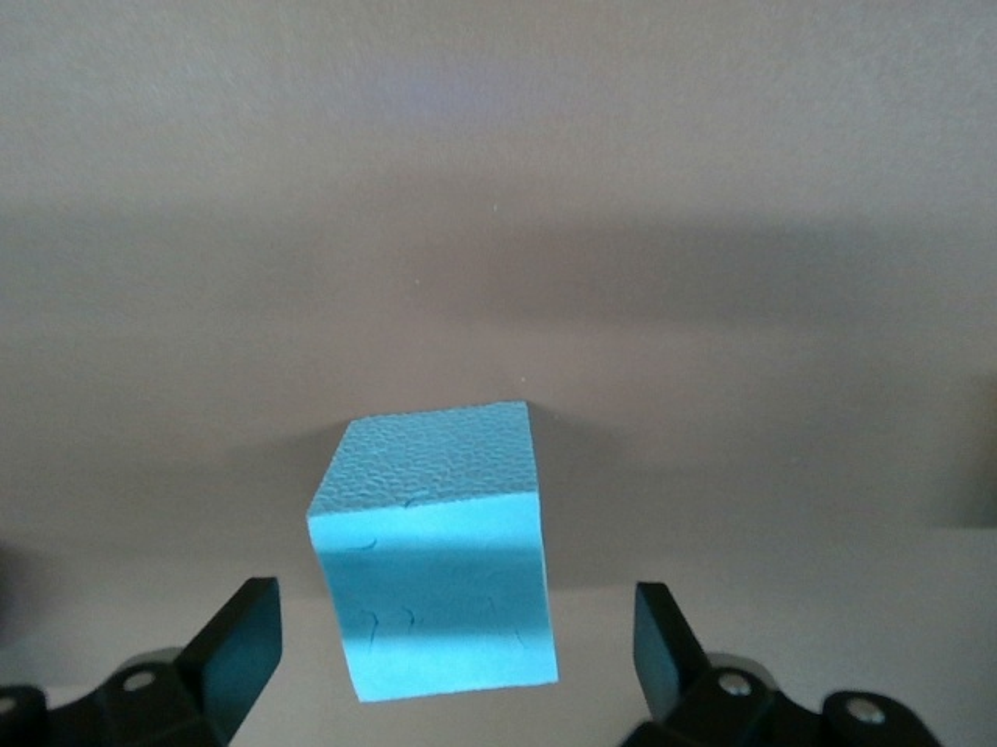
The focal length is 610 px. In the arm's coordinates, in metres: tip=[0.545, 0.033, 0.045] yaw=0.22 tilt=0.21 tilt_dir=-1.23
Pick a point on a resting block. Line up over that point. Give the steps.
Resting block: pixel (424, 514)
Going straight down, the gripper lands at: (462, 595)
Error right in the image ≈ -0.009 m
Error up in the image ≈ 0.031 m
Image right, in the arm's axes = (cos(yaw), sin(yaw)) = (cos(0.22), sin(0.22)) = (0.976, 0.218)
Image up, in the arm's axes = (-sin(yaw), cos(yaw)) = (-0.218, 0.976)
Move = error right × image right + error up × image up = -0.009 × (0.976, 0.218) + 0.031 × (-0.218, 0.976) = (-0.016, 0.028) m
Goal = tip + move = (0.545, 0.033) + (-0.016, 0.028) = (0.529, 0.061) m
Distance to move = √((-0.016)² + 0.028²) = 0.032 m
Already lined up (within 0.02 m)? 0.032 ≥ 0.02, so no
